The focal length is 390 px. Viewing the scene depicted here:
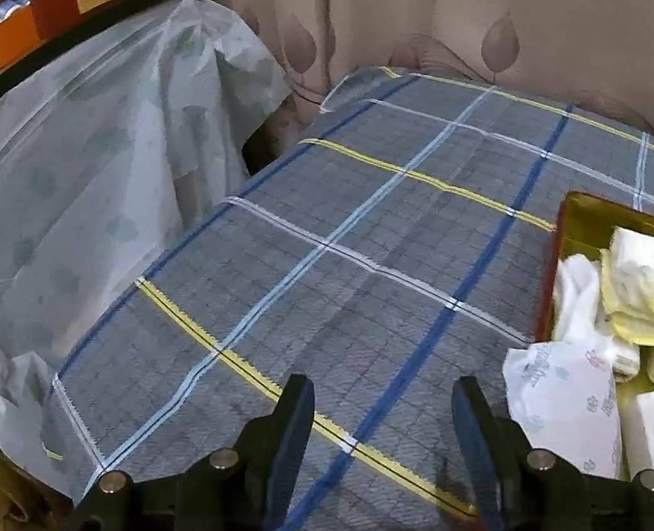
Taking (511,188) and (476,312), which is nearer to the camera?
(476,312)

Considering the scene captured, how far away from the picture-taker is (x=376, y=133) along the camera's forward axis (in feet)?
1.256

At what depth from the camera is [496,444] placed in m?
0.076

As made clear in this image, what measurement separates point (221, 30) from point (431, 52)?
41.2cm

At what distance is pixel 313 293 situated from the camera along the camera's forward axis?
255mm

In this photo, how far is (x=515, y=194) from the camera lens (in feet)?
0.973

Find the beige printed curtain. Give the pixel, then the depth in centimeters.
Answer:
(515, 1), 35.0 centimeters

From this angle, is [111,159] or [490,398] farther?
[111,159]

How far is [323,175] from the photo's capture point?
34.3 centimetres

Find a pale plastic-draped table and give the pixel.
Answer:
(40, 173)

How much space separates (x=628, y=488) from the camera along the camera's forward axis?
56 mm

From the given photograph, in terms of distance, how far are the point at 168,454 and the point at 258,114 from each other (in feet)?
2.415

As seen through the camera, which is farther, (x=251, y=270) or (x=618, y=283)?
(x=251, y=270)

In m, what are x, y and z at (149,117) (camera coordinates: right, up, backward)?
(-0.316, 0.255, -0.592)

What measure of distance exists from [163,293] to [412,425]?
0.198m

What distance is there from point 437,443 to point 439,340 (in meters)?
0.063

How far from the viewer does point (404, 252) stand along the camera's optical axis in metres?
0.269

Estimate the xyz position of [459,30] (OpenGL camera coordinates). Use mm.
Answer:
(166, 319, -432)

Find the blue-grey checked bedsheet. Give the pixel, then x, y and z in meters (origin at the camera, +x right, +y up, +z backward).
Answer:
(324, 236), at (-0.002, 0.022, -0.291)

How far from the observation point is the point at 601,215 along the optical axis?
22.1 cm
